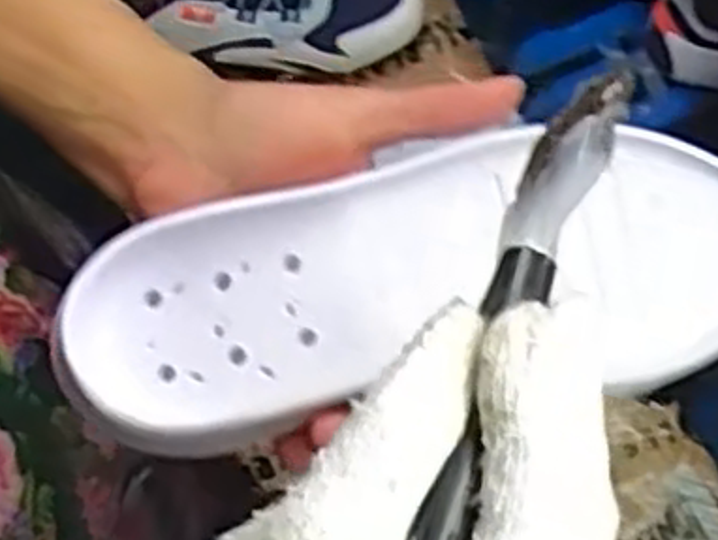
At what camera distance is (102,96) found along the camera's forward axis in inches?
16.75

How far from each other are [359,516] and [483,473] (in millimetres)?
29

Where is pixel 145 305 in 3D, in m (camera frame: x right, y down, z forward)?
(-0.069, 0.012, 0.393)

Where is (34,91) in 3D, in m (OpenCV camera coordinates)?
(-0.114, -0.063, 0.432)

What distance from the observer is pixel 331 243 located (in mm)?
394

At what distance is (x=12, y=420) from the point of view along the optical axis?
0.472m

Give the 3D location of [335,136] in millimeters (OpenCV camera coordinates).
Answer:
(-8, -45, 408)

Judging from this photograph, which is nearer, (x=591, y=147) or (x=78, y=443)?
(x=591, y=147)

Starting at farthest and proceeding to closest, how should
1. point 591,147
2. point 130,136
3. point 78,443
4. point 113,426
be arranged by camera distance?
point 78,443, point 130,136, point 113,426, point 591,147

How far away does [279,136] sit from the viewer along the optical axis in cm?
41.0

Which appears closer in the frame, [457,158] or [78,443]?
[457,158]

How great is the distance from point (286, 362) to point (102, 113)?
114mm

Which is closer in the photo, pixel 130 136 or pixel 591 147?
pixel 591 147

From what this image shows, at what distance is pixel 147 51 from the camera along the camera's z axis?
0.428 meters

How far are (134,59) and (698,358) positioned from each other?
21.9cm

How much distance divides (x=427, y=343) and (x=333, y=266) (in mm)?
122

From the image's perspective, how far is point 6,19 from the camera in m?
0.433

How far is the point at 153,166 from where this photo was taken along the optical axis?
0.423m

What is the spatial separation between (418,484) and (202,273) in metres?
0.149

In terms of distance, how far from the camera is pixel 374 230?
0.392 metres

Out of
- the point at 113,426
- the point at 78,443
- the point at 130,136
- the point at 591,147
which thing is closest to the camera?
the point at 591,147

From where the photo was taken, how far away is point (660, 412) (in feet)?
2.234

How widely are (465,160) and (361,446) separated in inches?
5.88
